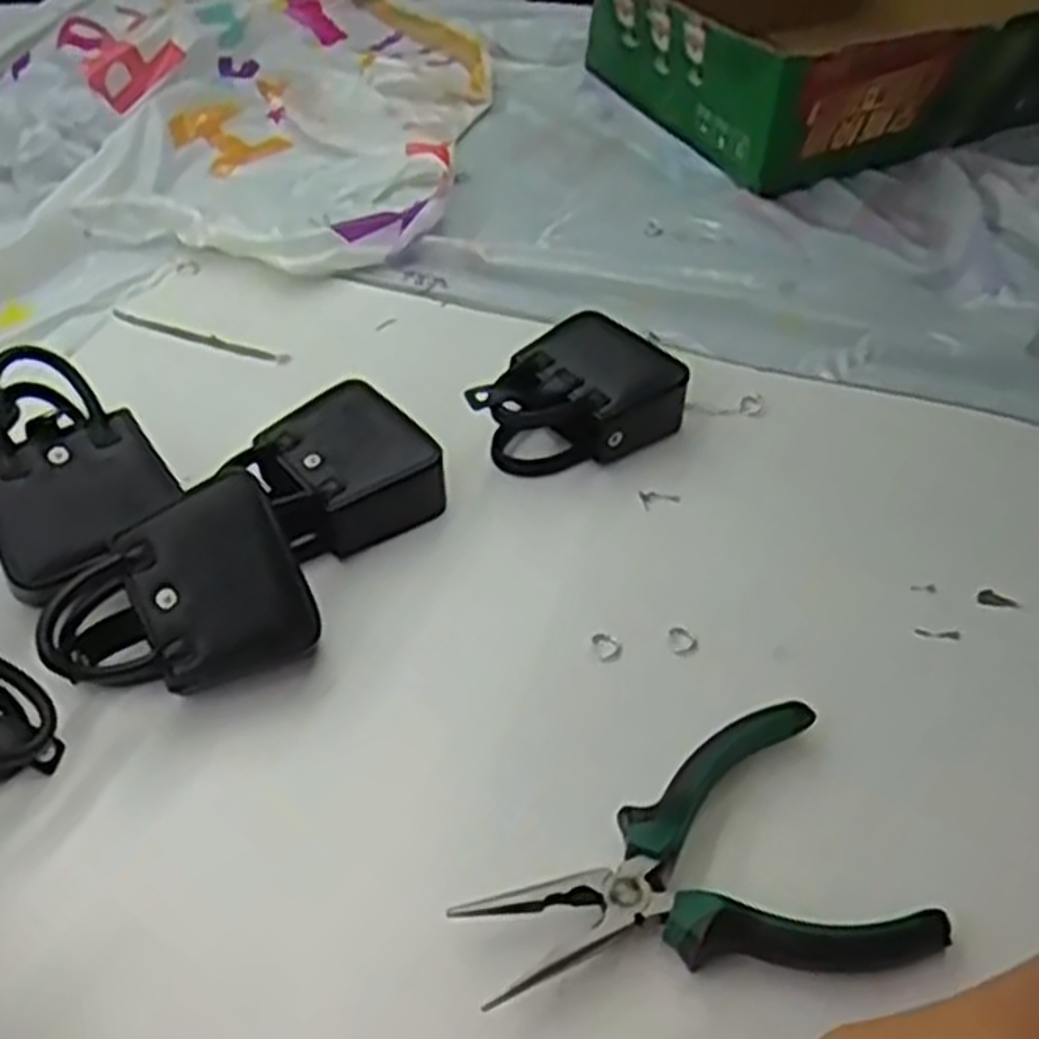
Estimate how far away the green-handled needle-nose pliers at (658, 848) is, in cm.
35.8
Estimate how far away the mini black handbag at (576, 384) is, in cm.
52.3
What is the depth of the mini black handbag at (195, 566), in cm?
41.3
